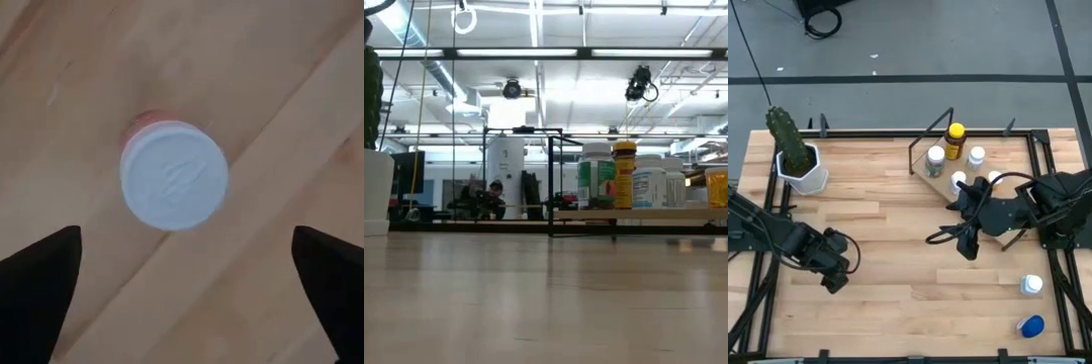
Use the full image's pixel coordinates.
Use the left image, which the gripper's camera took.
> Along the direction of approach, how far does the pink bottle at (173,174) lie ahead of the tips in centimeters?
approximately 1.7cm
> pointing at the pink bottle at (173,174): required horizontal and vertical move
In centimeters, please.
left: 0.6cm; up: 1.8cm
